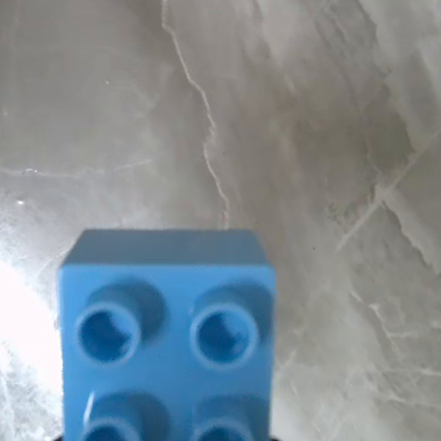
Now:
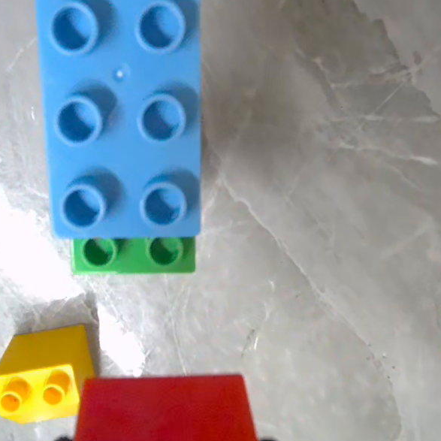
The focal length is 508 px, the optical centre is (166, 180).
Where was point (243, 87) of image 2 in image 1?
[289, 325]
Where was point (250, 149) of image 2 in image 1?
[291, 390]
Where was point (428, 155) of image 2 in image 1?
out of view
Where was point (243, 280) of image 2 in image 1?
out of view
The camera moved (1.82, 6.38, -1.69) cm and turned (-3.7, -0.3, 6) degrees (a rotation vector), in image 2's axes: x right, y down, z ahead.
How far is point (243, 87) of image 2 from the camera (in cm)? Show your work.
Same point in image 1: (289, 325)
Lens distortion: small, but non-square pixels can throw off triangulation
Estimated depth: about 19.5 cm
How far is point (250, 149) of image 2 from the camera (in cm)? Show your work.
Same point in image 1: (291, 390)
Lens distortion: small, but non-square pixels can throw off triangulation
Estimated depth: about 20.0 cm
